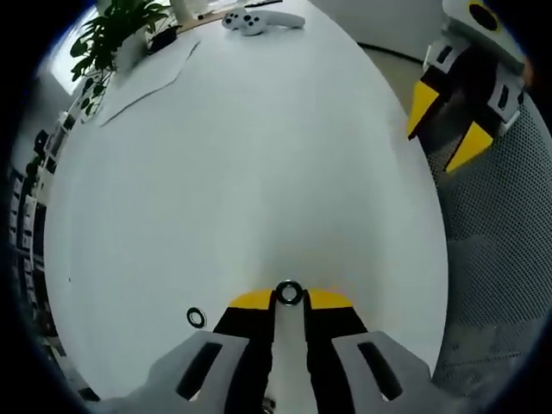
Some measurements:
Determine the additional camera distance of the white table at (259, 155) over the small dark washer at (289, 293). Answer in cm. 2.9 centimetres
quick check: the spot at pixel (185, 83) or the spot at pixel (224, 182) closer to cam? The spot at pixel (224, 182)
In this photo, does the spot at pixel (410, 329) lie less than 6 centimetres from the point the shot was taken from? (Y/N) N
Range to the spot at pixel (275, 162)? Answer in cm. 15.0 centimetres
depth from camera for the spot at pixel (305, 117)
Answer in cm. 16.1 centimetres
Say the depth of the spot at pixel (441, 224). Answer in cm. 12.6 centimetres
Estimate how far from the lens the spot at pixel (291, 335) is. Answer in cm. 11.5 centimetres
